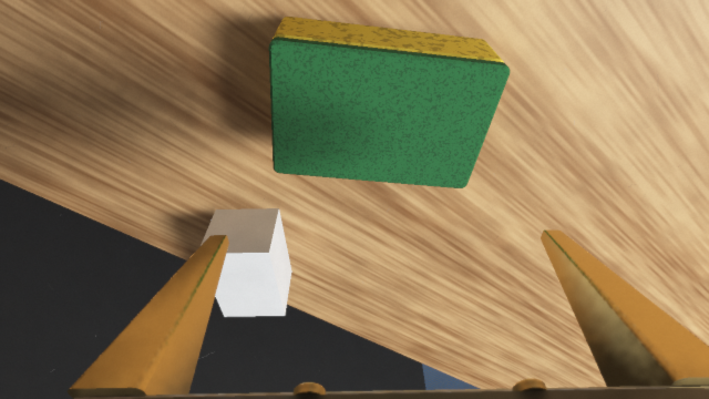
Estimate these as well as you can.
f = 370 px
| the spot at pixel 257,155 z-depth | 21.0 cm |
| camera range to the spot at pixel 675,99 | 19.0 cm |
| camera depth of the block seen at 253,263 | 21.3 cm |
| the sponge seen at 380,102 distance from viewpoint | 15.2 cm |
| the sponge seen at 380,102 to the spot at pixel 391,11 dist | 4.5 cm |
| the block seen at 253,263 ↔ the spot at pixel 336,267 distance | 7.6 cm |
